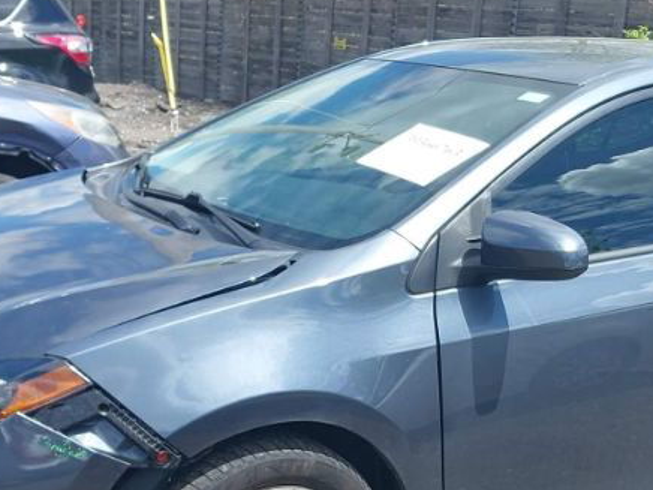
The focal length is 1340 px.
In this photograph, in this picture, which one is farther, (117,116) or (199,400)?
(117,116)

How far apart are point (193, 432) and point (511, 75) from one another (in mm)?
1704

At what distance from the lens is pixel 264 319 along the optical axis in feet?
10.9

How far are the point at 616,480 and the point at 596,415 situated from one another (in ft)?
0.83

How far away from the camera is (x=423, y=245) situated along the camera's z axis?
3.55 meters

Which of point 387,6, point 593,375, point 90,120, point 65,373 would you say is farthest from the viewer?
point 387,6

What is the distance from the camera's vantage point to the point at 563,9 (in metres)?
14.2

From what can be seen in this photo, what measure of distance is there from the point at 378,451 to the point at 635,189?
3.89 feet

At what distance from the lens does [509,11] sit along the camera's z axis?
1489 centimetres

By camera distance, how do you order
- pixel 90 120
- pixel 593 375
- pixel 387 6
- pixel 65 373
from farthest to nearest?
1. pixel 387 6
2. pixel 90 120
3. pixel 593 375
4. pixel 65 373

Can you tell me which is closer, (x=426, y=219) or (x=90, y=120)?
(x=426, y=219)

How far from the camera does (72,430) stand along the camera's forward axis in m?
3.09

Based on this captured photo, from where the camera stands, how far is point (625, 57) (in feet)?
14.2

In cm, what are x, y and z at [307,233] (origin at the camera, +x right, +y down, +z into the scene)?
(-5, -3, 372)

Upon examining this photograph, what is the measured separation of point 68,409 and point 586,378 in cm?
146

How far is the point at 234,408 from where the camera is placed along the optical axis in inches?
125

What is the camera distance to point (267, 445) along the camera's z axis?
3262mm

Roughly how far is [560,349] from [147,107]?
1623cm

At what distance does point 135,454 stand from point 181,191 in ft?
4.47

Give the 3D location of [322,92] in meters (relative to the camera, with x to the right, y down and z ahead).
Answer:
(-0.01, -0.52, 4.71)

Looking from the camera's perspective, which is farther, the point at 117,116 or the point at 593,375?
the point at 117,116

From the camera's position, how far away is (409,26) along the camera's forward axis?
1658 cm

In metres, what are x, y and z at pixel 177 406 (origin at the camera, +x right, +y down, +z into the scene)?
(-0.35, 0.38, 3.13)
